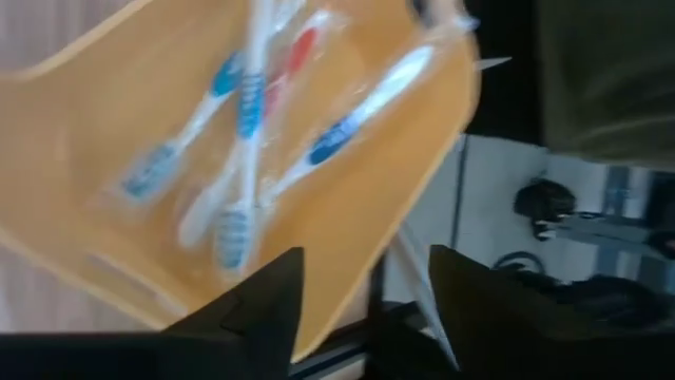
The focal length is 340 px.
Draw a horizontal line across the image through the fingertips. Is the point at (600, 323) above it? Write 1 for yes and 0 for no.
0.
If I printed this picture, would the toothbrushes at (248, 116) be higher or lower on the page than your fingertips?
In the picture, the toothbrushes at (248, 116) appears higher than the fingertips.
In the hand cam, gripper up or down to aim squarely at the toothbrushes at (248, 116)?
Up, as the camera sees it.
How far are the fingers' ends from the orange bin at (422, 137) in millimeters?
Roughly 98 millimetres.
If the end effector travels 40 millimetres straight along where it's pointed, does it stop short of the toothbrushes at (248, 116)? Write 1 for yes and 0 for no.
1
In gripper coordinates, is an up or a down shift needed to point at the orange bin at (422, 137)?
You'd move up.
